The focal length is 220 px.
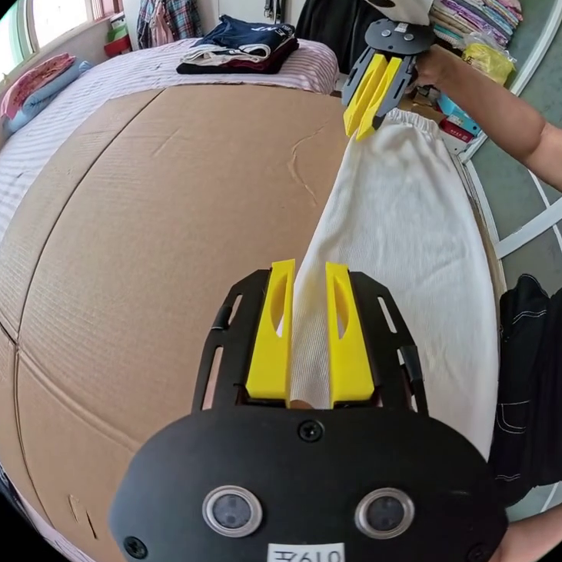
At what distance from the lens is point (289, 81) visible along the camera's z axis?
0.54 meters

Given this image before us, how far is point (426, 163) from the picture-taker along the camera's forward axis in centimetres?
38.9

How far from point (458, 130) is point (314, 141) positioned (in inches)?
91.62

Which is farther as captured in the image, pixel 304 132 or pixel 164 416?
pixel 304 132

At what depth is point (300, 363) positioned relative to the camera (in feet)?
0.85

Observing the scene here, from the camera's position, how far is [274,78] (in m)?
0.55

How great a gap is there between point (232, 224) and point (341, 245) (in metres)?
0.17

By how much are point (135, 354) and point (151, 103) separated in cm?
73.3

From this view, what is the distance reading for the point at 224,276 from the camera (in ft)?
1.01

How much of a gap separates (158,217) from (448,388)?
55.0cm

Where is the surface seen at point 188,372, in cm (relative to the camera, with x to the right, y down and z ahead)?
(-12.4, 12.2, 26.4)

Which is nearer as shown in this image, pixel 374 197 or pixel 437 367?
pixel 437 367

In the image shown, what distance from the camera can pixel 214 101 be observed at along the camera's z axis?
46.9 centimetres

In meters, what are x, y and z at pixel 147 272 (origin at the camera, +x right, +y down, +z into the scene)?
(-0.210, -0.010, 0.307)

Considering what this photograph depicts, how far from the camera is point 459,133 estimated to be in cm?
141.2

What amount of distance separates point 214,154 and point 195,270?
0.843ft

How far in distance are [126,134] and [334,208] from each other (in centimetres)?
60.3

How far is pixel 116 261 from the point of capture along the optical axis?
0.31 metres

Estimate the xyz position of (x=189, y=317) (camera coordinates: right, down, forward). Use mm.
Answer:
(-127, 51, 288)

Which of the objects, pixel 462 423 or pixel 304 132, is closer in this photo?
pixel 462 423

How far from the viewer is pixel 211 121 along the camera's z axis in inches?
16.98
